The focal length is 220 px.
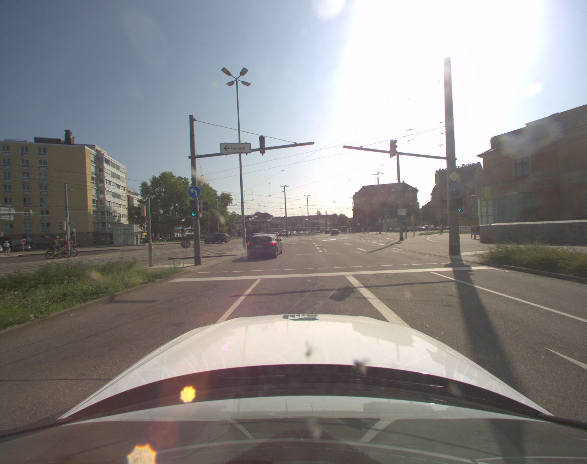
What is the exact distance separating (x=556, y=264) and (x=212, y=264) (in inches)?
510

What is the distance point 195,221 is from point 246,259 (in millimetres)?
51946

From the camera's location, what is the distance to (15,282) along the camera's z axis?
19.0ft

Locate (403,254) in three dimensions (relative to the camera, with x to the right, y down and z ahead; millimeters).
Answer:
(6580, 1457, 13683)

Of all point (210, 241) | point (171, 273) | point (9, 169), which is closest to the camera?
point (171, 273)

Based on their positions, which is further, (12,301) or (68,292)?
(68,292)

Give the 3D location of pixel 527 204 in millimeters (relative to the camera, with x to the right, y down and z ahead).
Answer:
(22450, -2536, 21485)

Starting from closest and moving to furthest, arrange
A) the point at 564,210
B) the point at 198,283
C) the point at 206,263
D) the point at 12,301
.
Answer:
the point at 12,301, the point at 198,283, the point at 206,263, the point at 564,210

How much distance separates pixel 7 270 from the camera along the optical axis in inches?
491

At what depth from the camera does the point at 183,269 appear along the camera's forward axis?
332 inches

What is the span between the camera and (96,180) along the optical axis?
2144 inches

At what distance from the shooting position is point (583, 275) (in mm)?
6188

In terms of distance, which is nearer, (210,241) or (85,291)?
(85,291)

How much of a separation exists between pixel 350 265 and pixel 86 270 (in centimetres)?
929

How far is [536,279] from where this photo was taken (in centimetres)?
639

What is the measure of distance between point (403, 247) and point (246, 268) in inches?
552

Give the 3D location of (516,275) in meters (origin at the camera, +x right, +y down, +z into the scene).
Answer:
(6.96, 1.41, 6.97)

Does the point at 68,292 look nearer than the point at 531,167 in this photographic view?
Yes

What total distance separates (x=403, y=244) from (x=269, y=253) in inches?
585

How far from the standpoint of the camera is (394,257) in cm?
1232

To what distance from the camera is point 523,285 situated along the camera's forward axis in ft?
18.9

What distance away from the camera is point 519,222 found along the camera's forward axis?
1773cm

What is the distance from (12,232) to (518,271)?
78.5 meters
